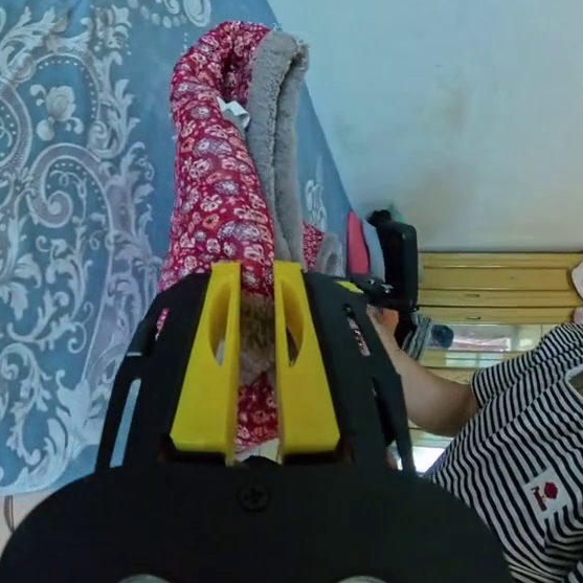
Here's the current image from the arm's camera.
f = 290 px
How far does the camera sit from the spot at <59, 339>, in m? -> 0.161
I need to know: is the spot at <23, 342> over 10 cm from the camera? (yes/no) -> yes
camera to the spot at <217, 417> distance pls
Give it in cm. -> 6.7
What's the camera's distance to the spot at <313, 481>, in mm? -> 52
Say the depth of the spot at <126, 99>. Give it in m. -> 0.191
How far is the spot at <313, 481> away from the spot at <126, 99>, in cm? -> 28.3
